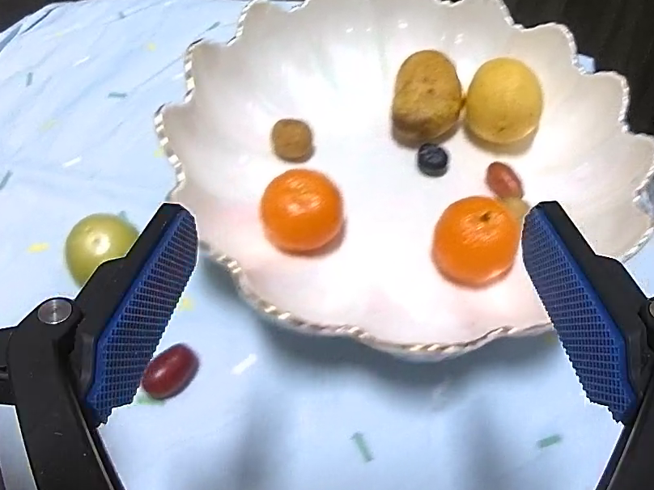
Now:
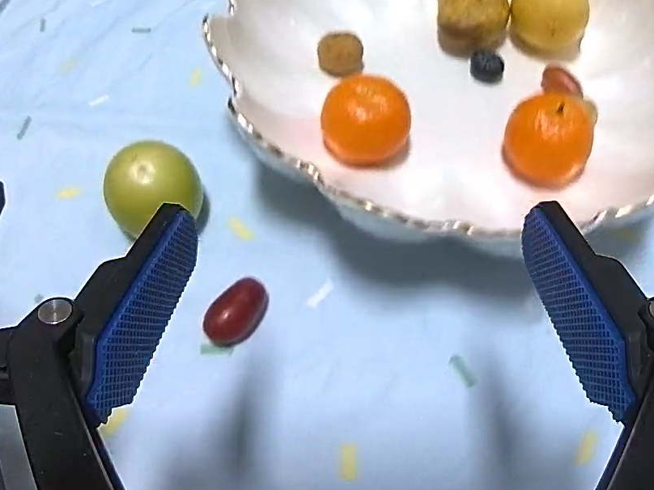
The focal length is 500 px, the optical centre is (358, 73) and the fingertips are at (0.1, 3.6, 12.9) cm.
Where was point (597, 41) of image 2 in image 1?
[547, 138]
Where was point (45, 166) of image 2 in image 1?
[20, 219]
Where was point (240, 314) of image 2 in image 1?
[172, 374]
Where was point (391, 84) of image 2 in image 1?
[327, 179]
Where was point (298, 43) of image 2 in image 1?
[252, 127]
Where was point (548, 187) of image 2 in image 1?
[470, 287]
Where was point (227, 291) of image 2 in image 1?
[162, 353]
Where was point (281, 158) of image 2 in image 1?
[206, 252]
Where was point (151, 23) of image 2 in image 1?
[127, 88]
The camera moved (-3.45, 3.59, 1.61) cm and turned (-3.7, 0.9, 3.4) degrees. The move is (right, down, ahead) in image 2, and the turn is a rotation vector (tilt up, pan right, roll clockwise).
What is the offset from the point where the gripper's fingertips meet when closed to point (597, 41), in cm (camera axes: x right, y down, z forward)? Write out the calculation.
Same point in image 1: (547, 138)
Lens distortion: too large to triangulate
Depth ~ 31.1 cm
Right of the camera ~ 16.2 cm
Down from the camera ~ -2.2 cm
From the fingertips = (right, down, depth) - fingertips = (16.2, -2.2, 31.1) - (0.1, 3.6, 12.9) = (16.1, -5.8, 18.2) cm
If I closed now, would that point be between the fingertips? no
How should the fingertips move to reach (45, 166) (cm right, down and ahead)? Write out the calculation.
Same point in image 1: (20, 219)
Lens distortion: too large to triangulate
Depth ~ 23.9 cm
Right of the camera ~ -17.7 cm
Down from the camera ~ 5.2 cm
From the fingertips = (right, down, depth) - fingertips = (-17.7, 5.2, 23.9) - (0.1, 3.6, 12.9) = (-17.8, 1.6, 11.0) cm
If I closed now, would that point be between the fingertips? no
